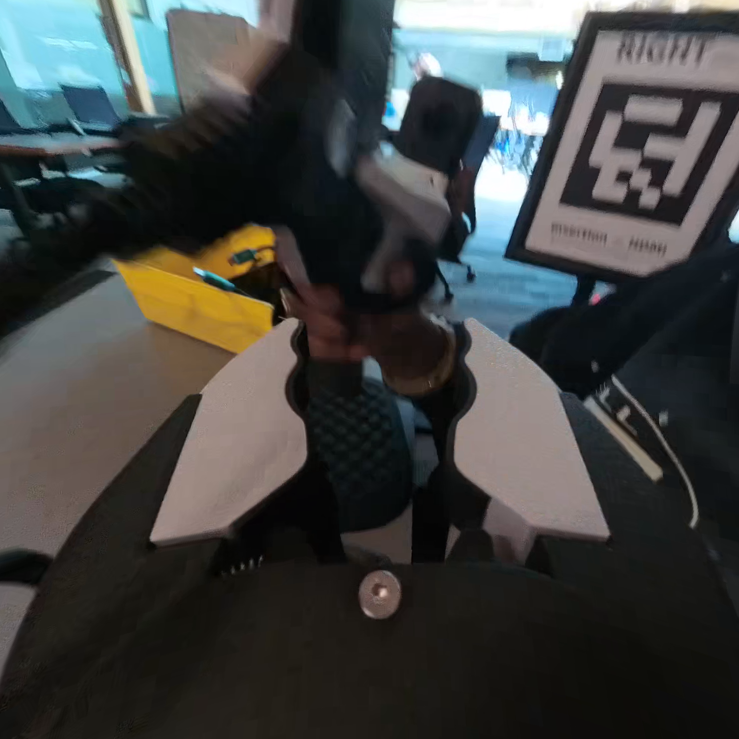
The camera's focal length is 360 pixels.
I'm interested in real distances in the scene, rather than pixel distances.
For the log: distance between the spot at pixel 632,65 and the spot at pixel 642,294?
35 cm
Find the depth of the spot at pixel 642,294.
27 cm
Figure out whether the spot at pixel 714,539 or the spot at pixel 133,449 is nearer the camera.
The spot at pixel 714,539
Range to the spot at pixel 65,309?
58 cm
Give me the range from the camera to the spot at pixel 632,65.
39 cm
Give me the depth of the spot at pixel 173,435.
8 cm
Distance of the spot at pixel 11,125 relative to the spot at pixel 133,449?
328 cm
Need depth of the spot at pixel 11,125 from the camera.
230 cm
